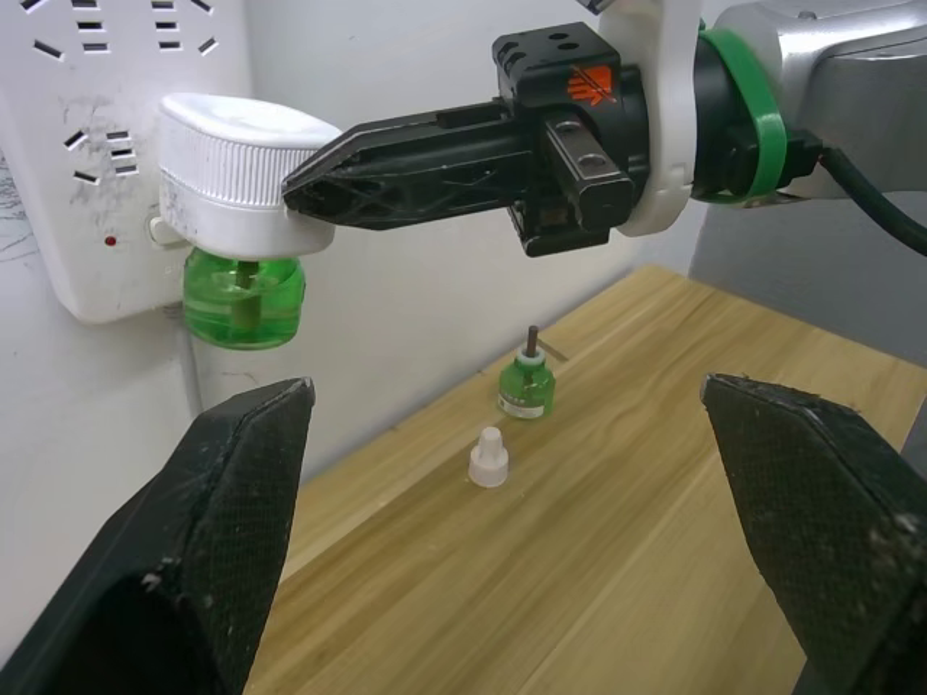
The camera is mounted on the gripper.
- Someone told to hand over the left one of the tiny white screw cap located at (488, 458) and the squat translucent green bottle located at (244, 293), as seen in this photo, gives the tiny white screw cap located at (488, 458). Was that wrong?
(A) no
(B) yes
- (B) yes
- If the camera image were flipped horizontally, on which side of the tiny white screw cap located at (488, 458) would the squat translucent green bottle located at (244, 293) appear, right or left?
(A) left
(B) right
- (B) right
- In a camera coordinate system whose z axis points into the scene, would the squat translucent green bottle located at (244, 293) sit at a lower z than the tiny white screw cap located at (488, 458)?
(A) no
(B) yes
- (B) yes
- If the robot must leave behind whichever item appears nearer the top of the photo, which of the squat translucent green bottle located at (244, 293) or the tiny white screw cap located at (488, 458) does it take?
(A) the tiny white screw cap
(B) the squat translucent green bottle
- (A) the tiny white screw cap
